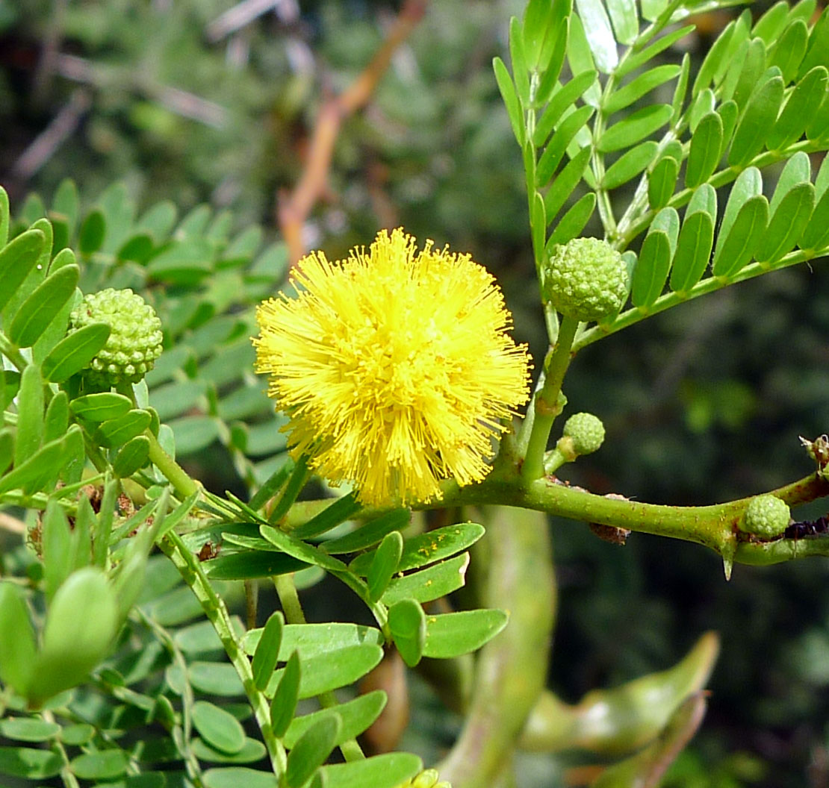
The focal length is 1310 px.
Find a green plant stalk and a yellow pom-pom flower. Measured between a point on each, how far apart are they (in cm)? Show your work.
Green plant stalk: pixel (225, 638), depth ≈ 9.2 cm
Yellow pom-pom flower: pixel (393, 366), depth ≈ 9.8 cm
Offset in the image plane ≈ 2.2 cm
Depth offset = 9.8 - 9.2 = 0.6 cm
Straight-line distance = sqrt(offset in the image plane^2 + depth offset^2) = sqrt(2.2^2 + 0.6^2) = 2.3 cm
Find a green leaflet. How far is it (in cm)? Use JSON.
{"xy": [315, 639], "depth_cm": 9.2}
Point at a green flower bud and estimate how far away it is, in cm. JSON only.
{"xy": [122, 336], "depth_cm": 9.3}
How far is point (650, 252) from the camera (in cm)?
9.9
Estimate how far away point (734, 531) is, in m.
0.10
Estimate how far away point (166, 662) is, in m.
0.12
